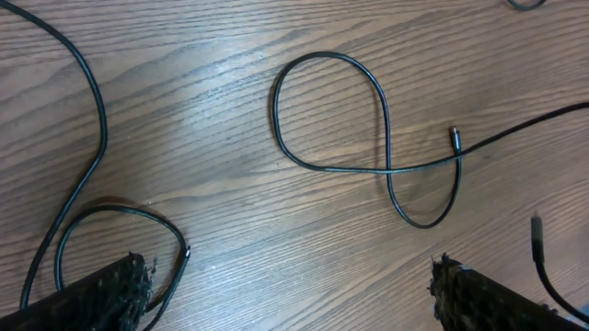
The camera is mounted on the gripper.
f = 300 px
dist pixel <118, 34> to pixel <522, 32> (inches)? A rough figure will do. Around 18 inches
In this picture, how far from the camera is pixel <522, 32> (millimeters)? Around 383 millimeters
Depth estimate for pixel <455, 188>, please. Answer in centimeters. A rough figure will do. Around 39 centimeters
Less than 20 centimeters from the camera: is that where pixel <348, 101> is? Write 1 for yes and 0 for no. 0
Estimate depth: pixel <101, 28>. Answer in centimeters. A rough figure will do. Around 23 centimeters
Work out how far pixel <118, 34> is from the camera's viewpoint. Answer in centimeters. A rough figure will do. Around 23 centimeters
